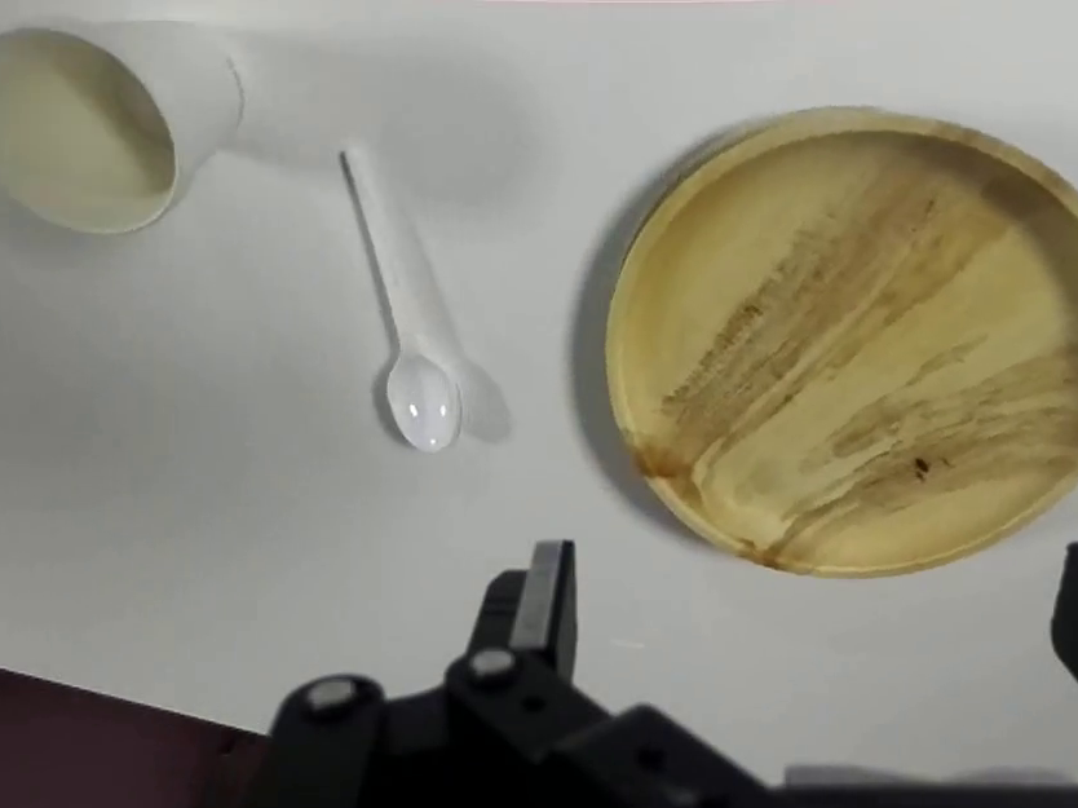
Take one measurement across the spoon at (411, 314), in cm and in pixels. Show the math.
Actual size: about 15.1 cm
Endpoints: (386, 183), (437, 450)
Size in pixels = sqrt((437 - 386)^2 + (450 - 183)^2) = 272 px
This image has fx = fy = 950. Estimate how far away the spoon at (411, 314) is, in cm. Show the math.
Distance = focal length * actual size / size in pixels = 950 * 15.1 / 272 = 52.7 cm
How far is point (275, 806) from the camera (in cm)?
9.2
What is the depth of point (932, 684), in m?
0.657
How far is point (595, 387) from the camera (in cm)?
52.4
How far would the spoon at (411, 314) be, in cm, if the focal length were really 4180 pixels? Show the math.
Distance = focal length * actual size / size in pixels = 4180 * 15.1 / 272 = 232.1 cm
